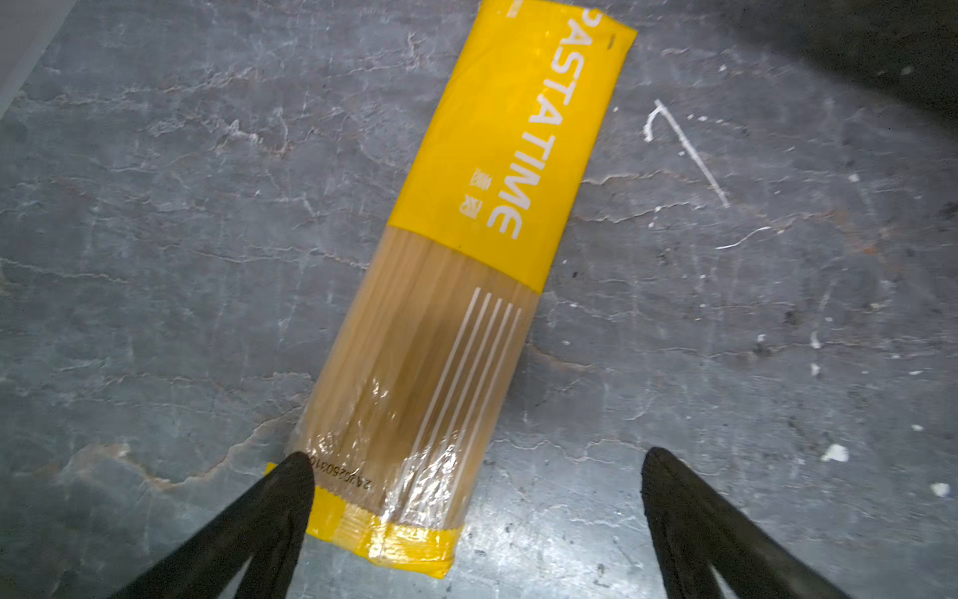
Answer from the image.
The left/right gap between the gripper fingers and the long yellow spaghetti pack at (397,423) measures thirty-four millimetres left.
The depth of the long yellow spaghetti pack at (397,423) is one hundred forty-two millimetres.
